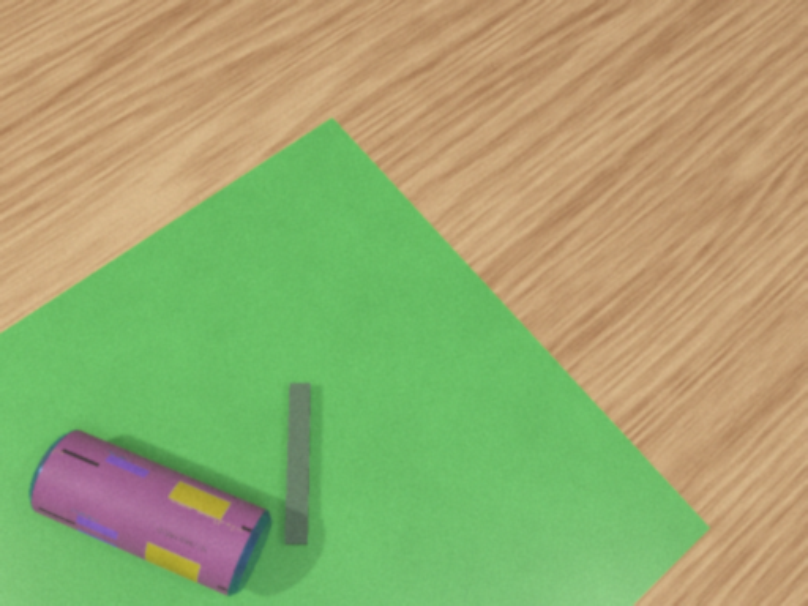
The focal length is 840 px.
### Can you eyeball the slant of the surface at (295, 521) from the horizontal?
0°

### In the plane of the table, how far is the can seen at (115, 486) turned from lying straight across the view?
22°

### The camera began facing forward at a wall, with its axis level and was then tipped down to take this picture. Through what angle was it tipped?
68°

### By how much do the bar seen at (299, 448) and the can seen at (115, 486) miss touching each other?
0.9 cm

